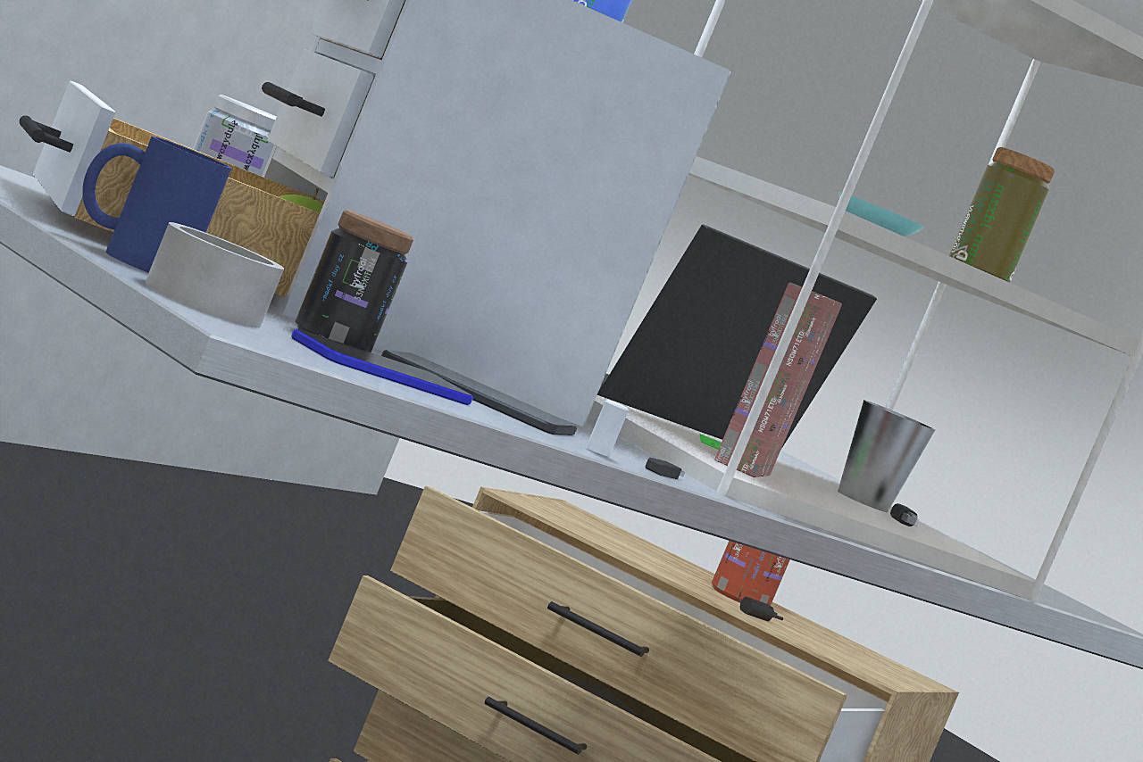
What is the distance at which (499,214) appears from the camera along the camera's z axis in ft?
6.936

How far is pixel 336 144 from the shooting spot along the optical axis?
6.823 feet

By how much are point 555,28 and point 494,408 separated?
33.1cm

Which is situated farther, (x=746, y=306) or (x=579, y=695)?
(x=579, y=695)

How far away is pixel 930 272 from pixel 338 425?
5055mm

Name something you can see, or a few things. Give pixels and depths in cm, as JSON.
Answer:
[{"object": "plug", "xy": [663, 468], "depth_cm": 203.1}, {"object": "cylinder", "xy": [607, 428], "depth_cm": 199.1}]

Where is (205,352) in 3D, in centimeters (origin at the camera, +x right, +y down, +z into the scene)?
(-25.2, -2.0, 173.6)

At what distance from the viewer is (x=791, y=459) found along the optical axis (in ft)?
9.121

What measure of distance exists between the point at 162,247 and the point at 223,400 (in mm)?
4847

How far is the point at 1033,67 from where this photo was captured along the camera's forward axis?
98.15 inches

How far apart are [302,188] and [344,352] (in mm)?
473

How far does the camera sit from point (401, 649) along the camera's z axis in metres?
3.203

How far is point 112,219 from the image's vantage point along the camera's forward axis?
6.502 ft

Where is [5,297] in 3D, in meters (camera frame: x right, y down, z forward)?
(-1.306, -0.193, 5.808)

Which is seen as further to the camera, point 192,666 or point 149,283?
point 192,666

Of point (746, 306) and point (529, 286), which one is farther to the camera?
point (746, 306)

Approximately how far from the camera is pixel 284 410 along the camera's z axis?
6.944 metres

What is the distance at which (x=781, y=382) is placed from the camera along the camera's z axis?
2.162m
